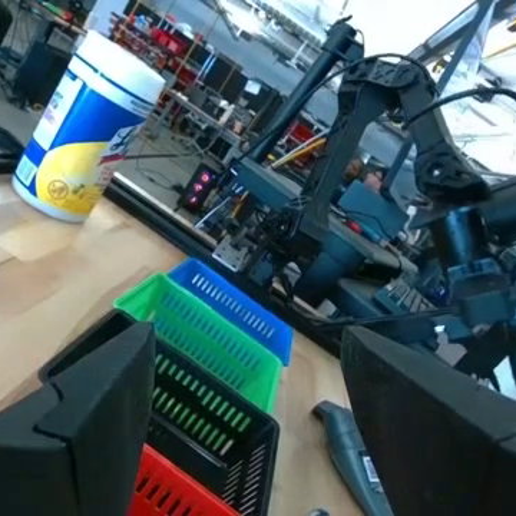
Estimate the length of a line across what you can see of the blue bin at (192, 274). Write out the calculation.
Real span: about 15.8 cm
Opposite edges: (180, 265), (290, 348)
Span in the image = sqrt((290 - 180)^2 + (348 - 265)^2) = 138 px
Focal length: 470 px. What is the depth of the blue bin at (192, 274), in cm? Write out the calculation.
Depth = focal length * real span / span in the image = 470 * 15.8 / 138 = 53.8 cm
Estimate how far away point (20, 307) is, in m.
0.416
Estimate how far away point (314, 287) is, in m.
1.024
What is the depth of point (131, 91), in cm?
57.0
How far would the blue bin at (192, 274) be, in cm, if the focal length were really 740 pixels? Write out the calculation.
Depth = focal length * real span / span in the image = 740 * 15.8 / 138 = 84.7 cm
